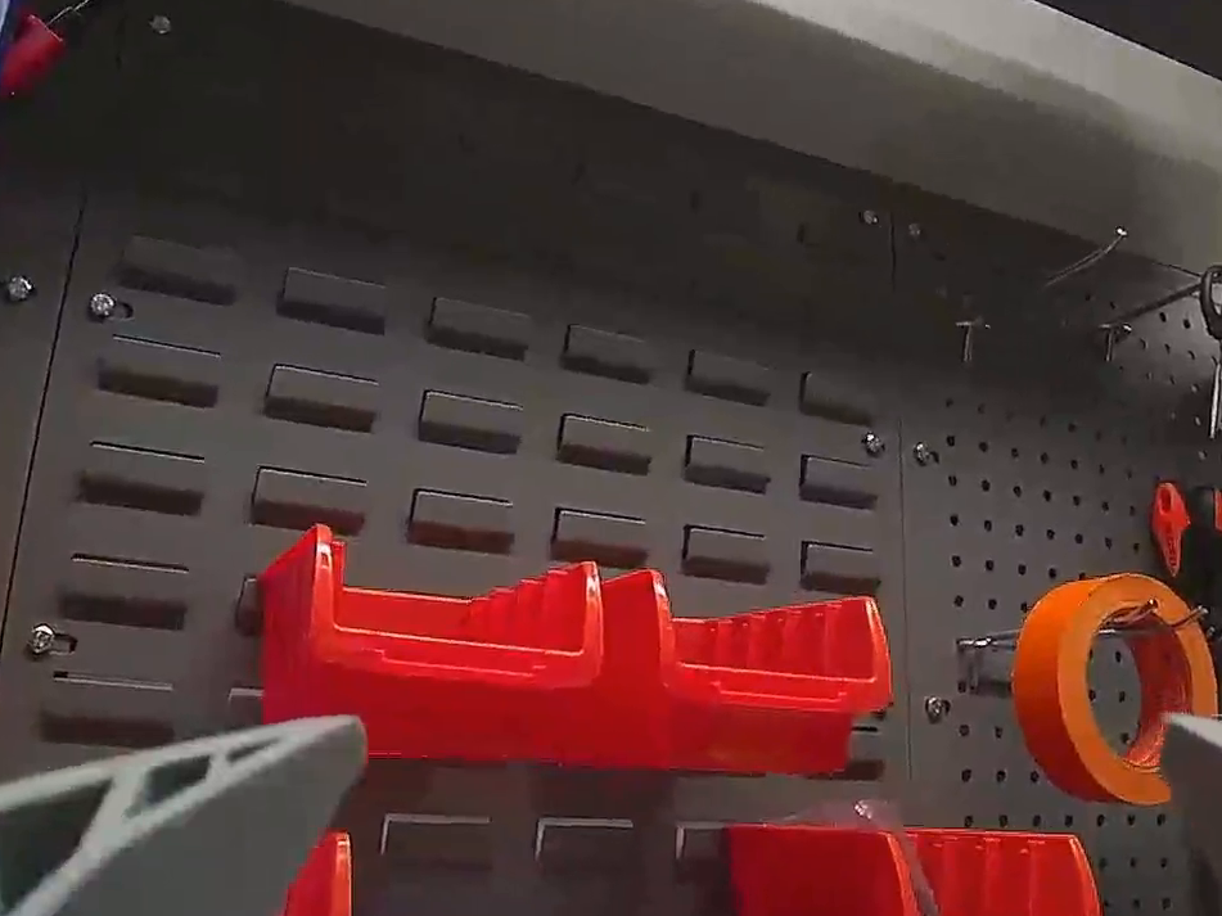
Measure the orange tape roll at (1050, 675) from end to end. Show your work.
Physical size: about 11.4 cm
Edge pixels: (1114, 576), (1114, 802)
Size in the image = 802 - 576 = 226 px
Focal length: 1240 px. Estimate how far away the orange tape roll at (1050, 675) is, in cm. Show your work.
Depth = focal length * physical size / size in the image = 1240 * 11.4 / 226 = 62.5 cm
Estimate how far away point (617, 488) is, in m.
0.654
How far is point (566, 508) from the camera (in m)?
0.635
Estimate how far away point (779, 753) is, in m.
0.500
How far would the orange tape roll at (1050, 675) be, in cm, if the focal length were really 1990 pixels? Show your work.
Depth = focal length * physical size / size in the image = 1990 * 11.4 / 226 = 100.4 cm
